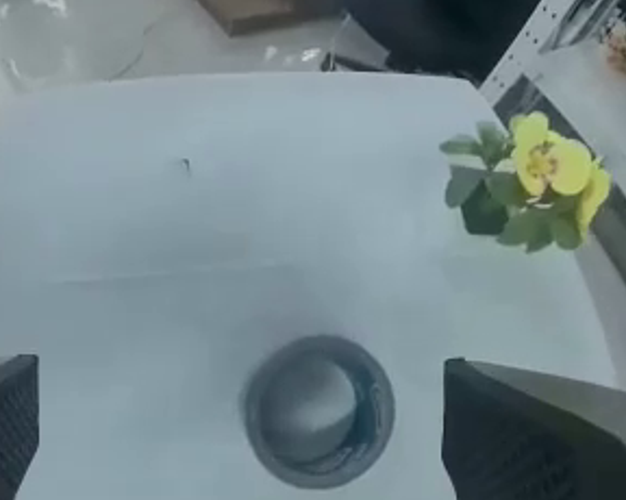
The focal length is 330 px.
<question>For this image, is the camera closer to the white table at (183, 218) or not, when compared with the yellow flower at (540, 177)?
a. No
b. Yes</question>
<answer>a.</answer>
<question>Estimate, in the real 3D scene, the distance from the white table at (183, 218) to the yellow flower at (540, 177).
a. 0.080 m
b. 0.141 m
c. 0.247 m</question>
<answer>c.</answer>
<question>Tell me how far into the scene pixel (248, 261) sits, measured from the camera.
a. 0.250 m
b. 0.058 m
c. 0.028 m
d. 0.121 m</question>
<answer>a.</answer>
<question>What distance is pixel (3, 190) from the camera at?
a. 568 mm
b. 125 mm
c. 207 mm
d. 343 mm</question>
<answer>c.</answer>
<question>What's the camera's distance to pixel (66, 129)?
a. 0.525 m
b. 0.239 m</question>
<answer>b.</answer>
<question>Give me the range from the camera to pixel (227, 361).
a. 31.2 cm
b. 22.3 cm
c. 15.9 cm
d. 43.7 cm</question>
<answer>b.</answer>
